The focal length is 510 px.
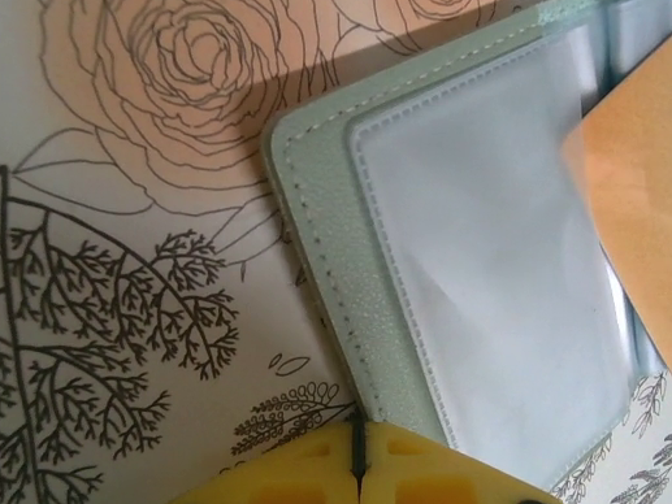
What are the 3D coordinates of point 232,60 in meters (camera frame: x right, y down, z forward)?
(-0.014, -0.026, 0.070)

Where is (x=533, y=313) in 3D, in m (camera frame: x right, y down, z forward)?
(0.042, 0.013, 0.106)

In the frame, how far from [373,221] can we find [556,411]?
74 mm

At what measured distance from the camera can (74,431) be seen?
0.230ft

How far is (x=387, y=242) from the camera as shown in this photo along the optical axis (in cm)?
8.3

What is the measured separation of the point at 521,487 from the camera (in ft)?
0.210

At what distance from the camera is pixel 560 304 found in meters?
0.111

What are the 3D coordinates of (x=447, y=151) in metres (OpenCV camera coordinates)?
(0.019, -0.017, 0.086)

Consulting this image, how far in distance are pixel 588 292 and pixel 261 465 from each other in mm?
84

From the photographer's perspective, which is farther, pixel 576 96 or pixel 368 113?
pixel 576 96

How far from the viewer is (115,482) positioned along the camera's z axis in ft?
0.244

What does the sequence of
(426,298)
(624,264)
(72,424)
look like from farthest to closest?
(624,264), (426,298), (72,424)

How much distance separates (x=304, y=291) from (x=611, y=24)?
8.2 cm

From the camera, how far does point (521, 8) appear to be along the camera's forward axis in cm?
9.3

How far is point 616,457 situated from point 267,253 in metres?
0.133

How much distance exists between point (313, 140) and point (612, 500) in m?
0.152

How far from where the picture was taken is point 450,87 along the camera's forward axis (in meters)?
0.084

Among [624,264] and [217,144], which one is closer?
[217,144]

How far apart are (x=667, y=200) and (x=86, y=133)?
0.118 metres

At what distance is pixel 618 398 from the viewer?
0.445 feet

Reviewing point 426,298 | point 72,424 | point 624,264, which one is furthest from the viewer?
point 624,264

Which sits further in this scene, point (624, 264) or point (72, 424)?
point (624, 264)

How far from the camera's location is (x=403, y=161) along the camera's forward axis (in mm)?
82
